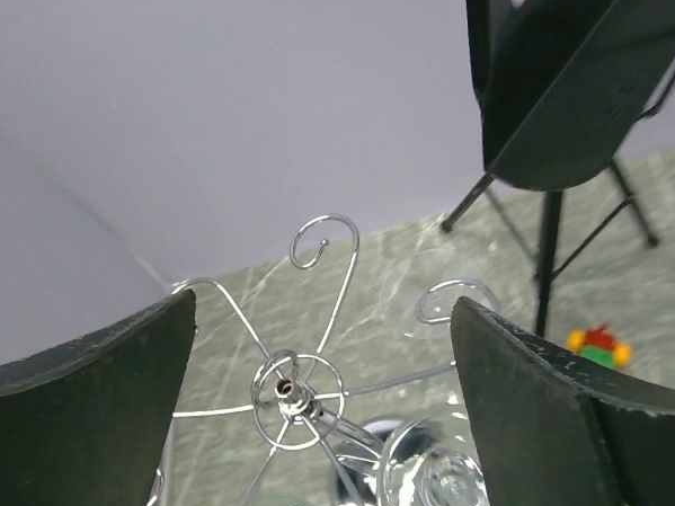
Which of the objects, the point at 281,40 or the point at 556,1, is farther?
the point at 281,40

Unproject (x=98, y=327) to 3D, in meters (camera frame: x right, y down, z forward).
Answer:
(-0.326, 0.101, 0.600)

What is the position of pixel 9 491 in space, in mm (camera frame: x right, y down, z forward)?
(-52, 38, 69)

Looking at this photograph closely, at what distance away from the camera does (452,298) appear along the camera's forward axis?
0.623 meters

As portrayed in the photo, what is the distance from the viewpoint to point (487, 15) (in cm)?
12.6

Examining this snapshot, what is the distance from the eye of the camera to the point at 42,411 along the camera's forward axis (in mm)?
74

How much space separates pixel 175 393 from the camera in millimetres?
132

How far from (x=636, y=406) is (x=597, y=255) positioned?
0.624m

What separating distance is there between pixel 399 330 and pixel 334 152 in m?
0.264

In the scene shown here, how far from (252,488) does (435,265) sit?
389 mm

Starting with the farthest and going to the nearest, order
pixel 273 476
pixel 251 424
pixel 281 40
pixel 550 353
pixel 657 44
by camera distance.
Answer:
pixel 251 424, pixel 273 476, pixel 281 40, pixel 657 44, pixel 550 353

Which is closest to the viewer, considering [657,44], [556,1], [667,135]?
[556,1]

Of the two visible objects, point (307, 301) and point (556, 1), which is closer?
point (556, 1)

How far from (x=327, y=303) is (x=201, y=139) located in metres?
0.297

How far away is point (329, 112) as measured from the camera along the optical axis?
561mm

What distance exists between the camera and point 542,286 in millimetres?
430

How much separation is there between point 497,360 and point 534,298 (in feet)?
1.756

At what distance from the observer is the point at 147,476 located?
114 millimetres

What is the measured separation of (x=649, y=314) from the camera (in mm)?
535

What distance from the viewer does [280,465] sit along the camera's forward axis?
1.835ft

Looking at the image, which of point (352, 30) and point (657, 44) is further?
point (352, 30)

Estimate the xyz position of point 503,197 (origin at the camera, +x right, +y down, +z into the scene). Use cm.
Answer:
(26.3, -8.8, 69.6)

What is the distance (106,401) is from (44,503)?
2.1 cm
